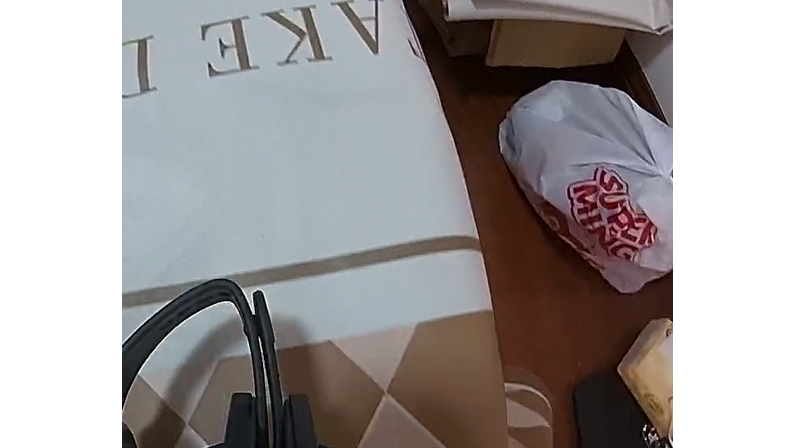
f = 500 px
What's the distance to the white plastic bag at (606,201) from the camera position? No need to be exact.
508mm
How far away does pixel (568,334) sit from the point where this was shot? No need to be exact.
634mm
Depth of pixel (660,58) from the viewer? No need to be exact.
650mm
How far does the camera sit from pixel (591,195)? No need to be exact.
528mm
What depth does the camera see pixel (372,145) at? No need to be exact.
166mm
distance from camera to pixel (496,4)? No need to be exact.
531mm
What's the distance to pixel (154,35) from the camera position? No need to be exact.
166mm
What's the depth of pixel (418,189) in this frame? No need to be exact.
165mm
